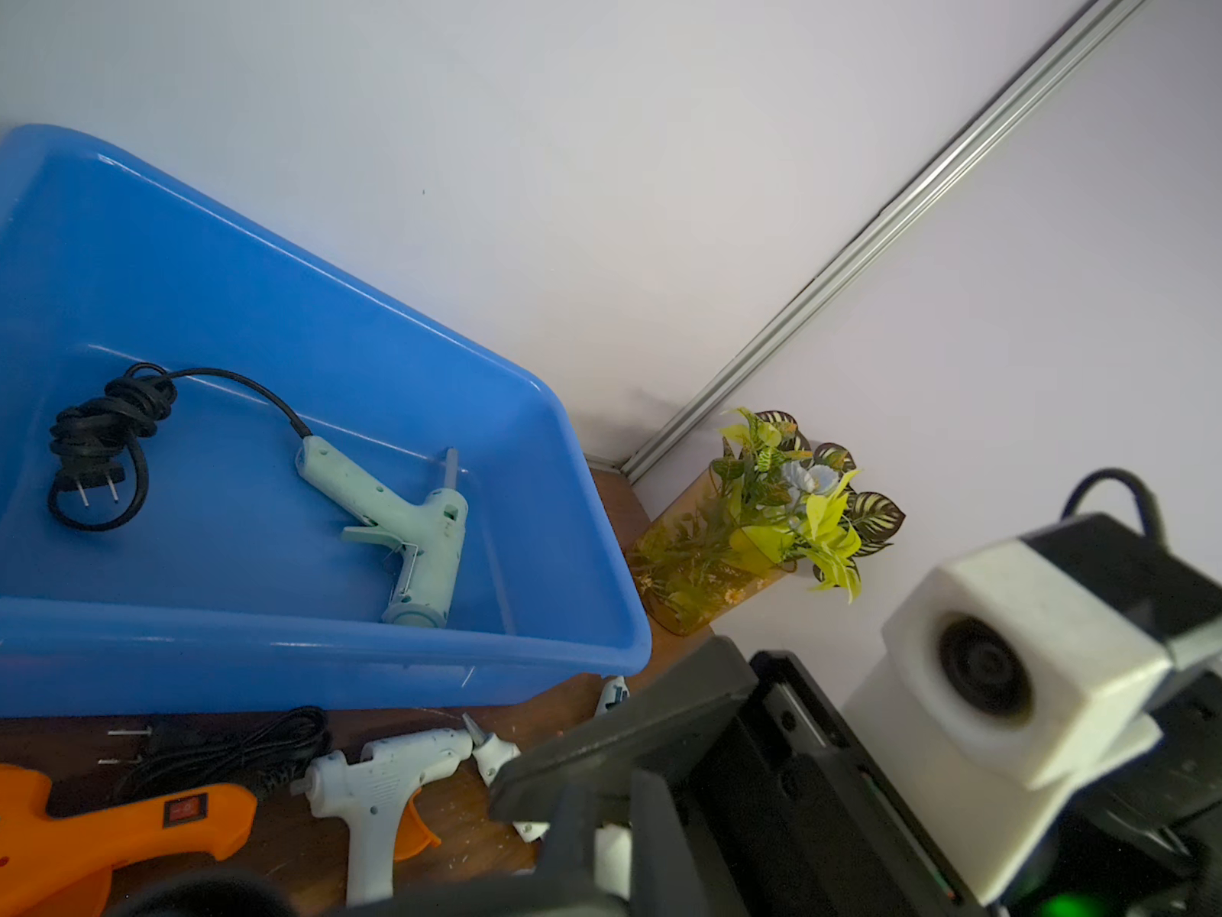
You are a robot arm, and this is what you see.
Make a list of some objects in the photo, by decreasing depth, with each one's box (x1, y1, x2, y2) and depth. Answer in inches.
1. yellow glass vase: [626, 469, 790, 636]; 25.3 in
2. artificial green plant: [629, 409, 904, 619]; 21.8 in
3. light green glue gun: [296, 436, 467, 628]; 16.0 in
4. white glue gun: [293, 728, 472, 906]; 11.5 in

